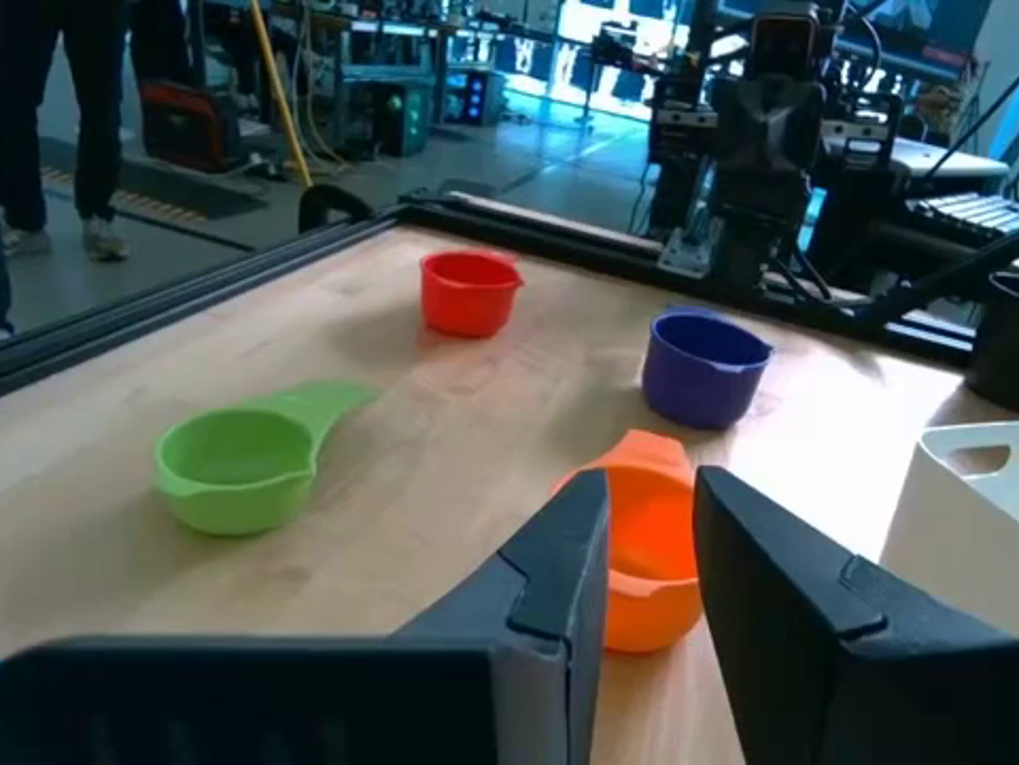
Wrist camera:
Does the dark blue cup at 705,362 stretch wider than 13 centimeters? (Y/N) N.
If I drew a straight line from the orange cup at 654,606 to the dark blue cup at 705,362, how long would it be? 21.1 centimeters.
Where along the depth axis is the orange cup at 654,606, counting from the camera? 25.9 centimeters.
